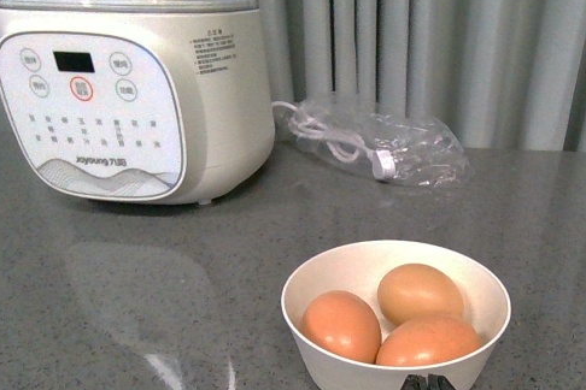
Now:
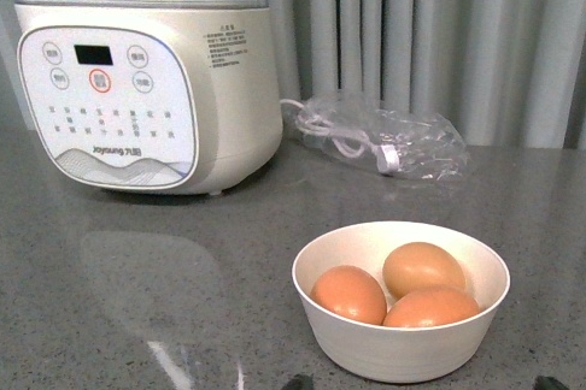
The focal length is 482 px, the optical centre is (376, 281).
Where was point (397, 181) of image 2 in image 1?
[393, 187]
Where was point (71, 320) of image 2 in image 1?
[51, 347]
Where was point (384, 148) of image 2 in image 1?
[379, 154]
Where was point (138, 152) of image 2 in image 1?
[123, 162]
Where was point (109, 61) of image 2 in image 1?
[90, 69]
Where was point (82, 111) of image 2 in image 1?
[64, 120]
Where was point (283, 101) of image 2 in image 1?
[276, 104]
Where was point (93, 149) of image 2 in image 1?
[76, 159]
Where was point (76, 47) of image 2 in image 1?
[55, 53]
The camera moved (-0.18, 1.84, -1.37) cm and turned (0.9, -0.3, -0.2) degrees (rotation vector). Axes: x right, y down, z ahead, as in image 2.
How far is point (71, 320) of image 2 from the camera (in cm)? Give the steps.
Same point in image 1: (51, 347)
Lens distortion: small
Corrected for the turn = (51, 347) rotated by (-0.9, 0.3, 0.2) degrees = (54, 353)
Shift in y = 353 - 320 = 33 px
Pixels from centre = 353 - 281 = 72 px
Depth = (focal length · move down - pixels from centre · move ahead) / shift = (482 · 1.84 - 72 · (-1.37)) / 33 = (886.88 - (-98.64)) / 33 = 985.52 / 33 = 29.9 cm
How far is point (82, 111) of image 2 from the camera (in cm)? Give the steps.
Same point in image 1: (64, 120)
Lens distortion: small
Corrected for the turn = (64, 120) rotated by (-0.9, 0.3, 0.2) degrees = (70, 128)
Shift in y = 128 - 111 = 17 px
Pixels from centre = 128 - 281 = -153 px
Depth = (focal length · move down - pixels from centre · move ahead) / shift = (482 · 1.84 - (-153) · (-1.37)) / 17 = (886.88 - 209.61) / 17 = 677.27 / 17 = 39.8 cm
